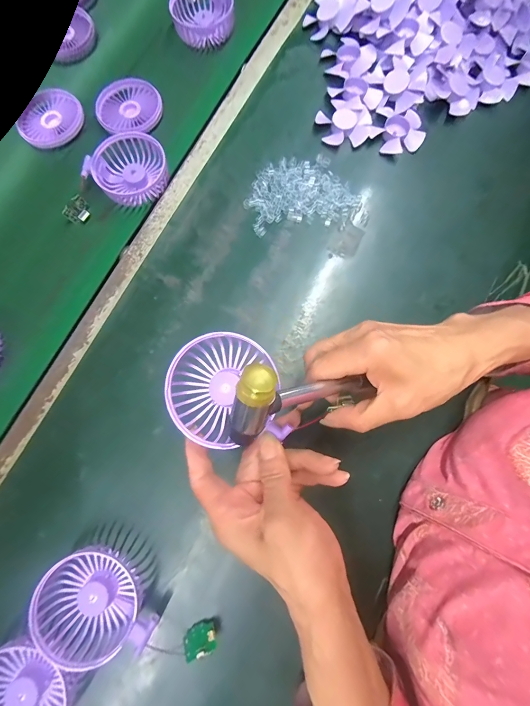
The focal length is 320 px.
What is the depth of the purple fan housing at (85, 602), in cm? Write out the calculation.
Endpoints: (125, 564), (45, 656)
Actual span ≈ 11.0 cm
Span in the image = √((125 - 45)² + (656 - 564)²) = 122 px
Depth = focal length · actual span / span in the image = 320 · 11.0 / 122 = 28.9 cm
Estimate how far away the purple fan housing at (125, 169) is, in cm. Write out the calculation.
Endpoints: (81, 172), (169, 172)
Actual span ≈ 11.0 cm
Span in the image = 169 - 81 = 88 px
Depth = focal length · actual span / span in the image = 320 · 11.0 / 88 = 40.0 cm
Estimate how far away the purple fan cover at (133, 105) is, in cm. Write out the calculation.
Endpoints: (94, 105), (163, 105)
Actual span ≈ 9.3 cm
Span in the image = 163 - 94 = 69 px
Depth = focal length · actual span / span in the image = 320 · 9.3 / 69 = 43.1 cm
